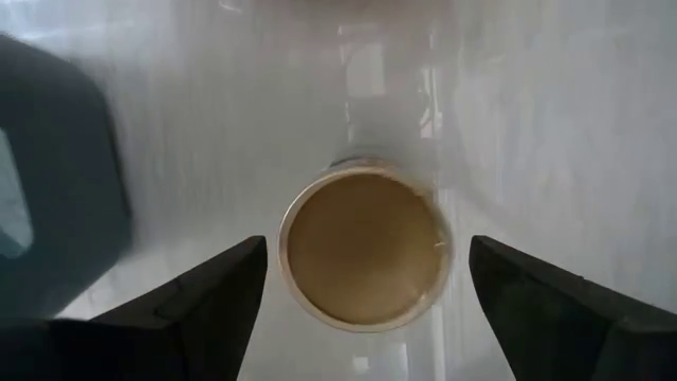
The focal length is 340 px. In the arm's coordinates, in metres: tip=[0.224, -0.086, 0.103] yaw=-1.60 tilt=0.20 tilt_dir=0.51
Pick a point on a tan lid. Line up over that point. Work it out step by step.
Tan lid: pixel (364, 246)
Going straight down, the gripper lands at: (372, 252)
Gap right in the picture ≈ -0.003 m
Gap up in the picture ≈ 0.002 m
Picture right, in the arm's axes = (cos(yaw), sin(yaw)) = (cos(-1.60), sin(-1.60)) = (-0.029, -1.000)
Picture up, in the arm's axes = (-sin(yaw), cos(yaw)) = (1.000, -0.029)
Move = gap right × picture right + gap up × picture up = -0.003 × (-0.029, -1.000) + 0.002 × (1.000, -0.029) = (0.002, 0.003) m
Goal = tip + move = (0.224, -0.086) + (0.002, 0.003) = (0.226, -0.083) m
Distance to move = √(0.002² + 0.003²) = 0.004 m
Lined up before the move (within 0.02 m)? 0.004 < 0.02, so yes
